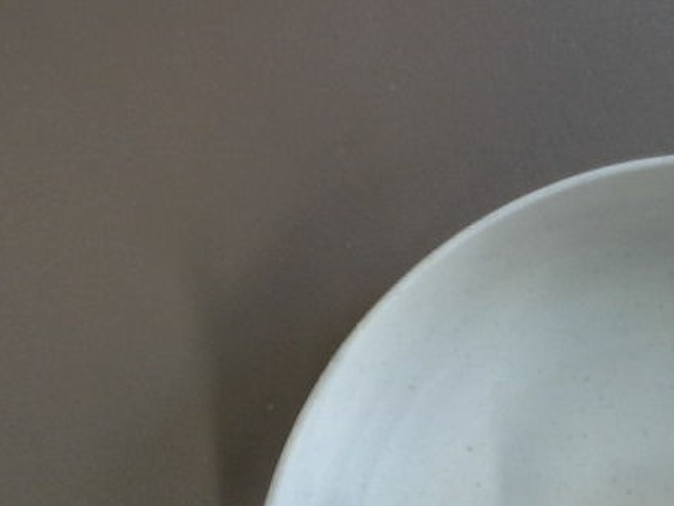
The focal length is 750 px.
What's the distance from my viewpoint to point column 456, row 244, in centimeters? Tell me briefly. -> Along the camera's viewing axis, point column 456, row 244 is 17.3 cm out.
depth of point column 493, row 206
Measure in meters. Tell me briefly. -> Point column 493, row 206 appears at a camera distance of 0.196 m.
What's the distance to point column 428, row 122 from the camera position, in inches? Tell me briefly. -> The camera is separated from point column 428, row 122 by 7.7 in.
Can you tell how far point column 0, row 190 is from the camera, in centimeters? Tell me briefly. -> The camera sees point column 0, row 190 at a depth of 18.3 cm.
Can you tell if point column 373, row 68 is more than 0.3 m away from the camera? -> No
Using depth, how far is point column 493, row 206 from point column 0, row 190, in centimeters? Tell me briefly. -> The distance separating point column 493, row 206 and point column 0, row 190 is roughly 12.5 cm.
